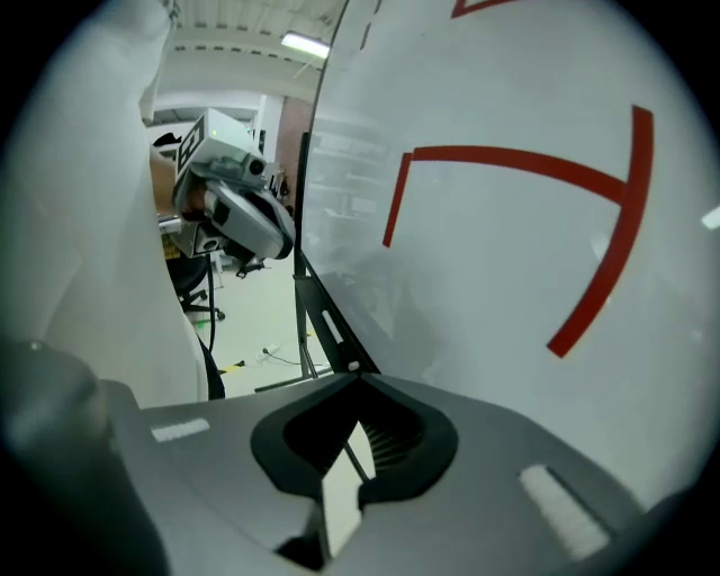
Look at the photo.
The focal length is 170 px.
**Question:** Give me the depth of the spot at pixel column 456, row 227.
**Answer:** 92 mm

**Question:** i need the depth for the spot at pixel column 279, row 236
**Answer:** 135 mm

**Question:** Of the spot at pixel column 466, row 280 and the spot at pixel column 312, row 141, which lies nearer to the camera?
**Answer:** The spot at pixel column 466, row 280

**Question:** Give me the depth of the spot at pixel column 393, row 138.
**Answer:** 120 mm

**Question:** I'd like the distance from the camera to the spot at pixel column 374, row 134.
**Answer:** 139 mm

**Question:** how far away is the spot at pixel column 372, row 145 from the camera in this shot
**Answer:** 144 mm

